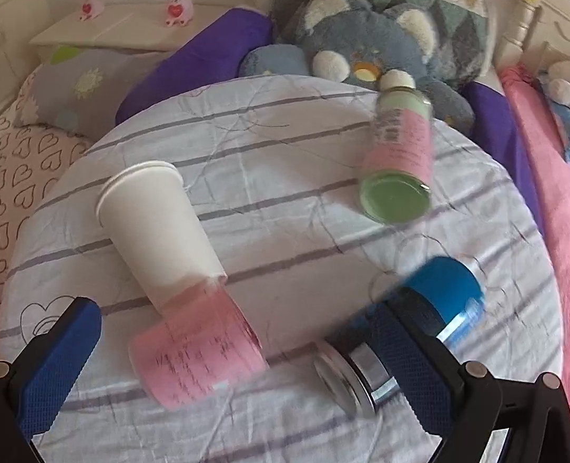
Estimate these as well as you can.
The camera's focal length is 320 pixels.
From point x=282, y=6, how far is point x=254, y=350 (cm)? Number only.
95.6

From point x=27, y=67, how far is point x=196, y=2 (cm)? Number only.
108.0

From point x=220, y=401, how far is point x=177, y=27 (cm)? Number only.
116.3

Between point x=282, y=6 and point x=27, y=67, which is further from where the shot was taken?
point x=27, y=67

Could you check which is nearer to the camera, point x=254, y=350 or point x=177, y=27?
point x=254, y=350

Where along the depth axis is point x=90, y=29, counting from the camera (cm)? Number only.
95.1

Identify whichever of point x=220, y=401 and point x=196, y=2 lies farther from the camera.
point x=196, y=2

